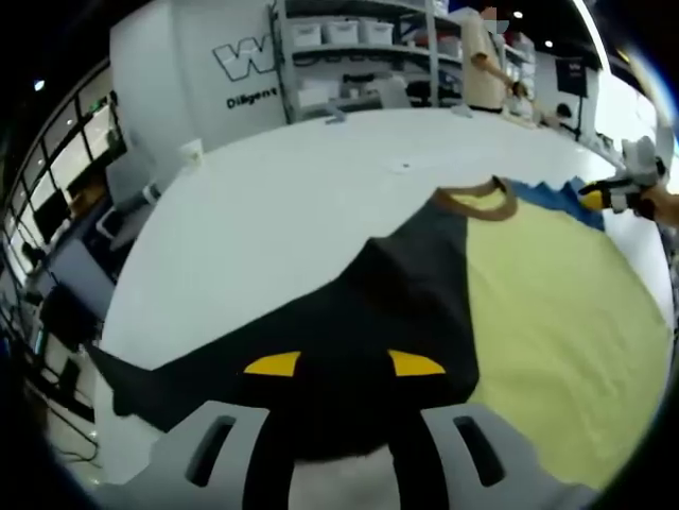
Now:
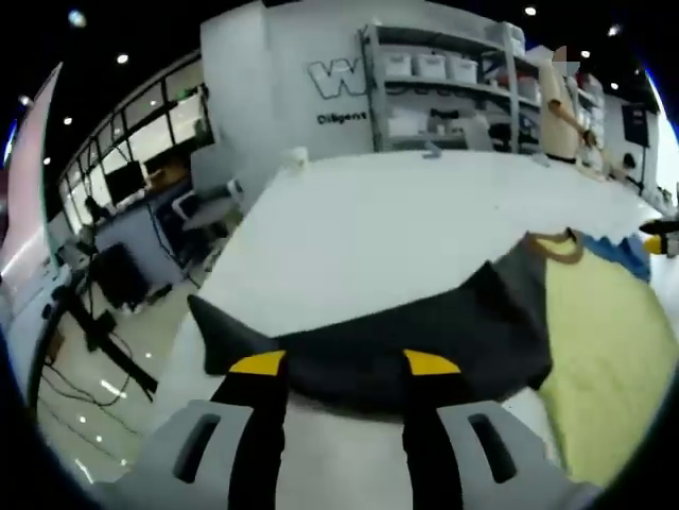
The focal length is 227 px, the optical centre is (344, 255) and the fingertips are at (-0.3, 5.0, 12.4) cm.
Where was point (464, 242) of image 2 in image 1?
[356, 215]
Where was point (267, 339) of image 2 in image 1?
[147, 373]
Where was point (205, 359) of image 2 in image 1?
[113, 402]
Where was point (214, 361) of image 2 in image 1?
[118, 402]
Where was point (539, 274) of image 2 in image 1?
[457, 240]
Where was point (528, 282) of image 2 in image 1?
[440, 253]
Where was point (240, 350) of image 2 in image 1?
[122, 390]
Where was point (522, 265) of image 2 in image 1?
[431, 232]
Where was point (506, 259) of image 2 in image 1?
[405, 230]
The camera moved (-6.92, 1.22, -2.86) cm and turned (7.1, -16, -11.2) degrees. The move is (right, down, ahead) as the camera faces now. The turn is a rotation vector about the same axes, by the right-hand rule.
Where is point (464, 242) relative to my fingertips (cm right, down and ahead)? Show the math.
Match in image 1: (356, 215)
Lens distortion: too large to triangulate
Depth ≈ 27.2 cm
Right of the camera ≈ 15.8 cm
Down from the camera ≈ -1.7 cm
Offset = (right, down, depth) − fingertips = (15.8, -1.7, 27.2) − (-0.3, 5.0, 12.4) = (16.1, -6.7, 14.8) cm
Is that point where the fingertips would close? no
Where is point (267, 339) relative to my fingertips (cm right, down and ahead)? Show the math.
Match in image 1: (147, 373)
Lens distortion: too large to triangulate
Depth ≈ 17.3 cm
Right of the camera ≈ -6.4 cm
Down from the camera ≈ 7.0 cm
Offset = (right, down, depth) − fingertips = (-6.4, 7.0, 17.3) − (-0.3, 5.0, 12.4) = (-6.1, 2.0, 4.9) cm
Is that point where the fingertips would close? no
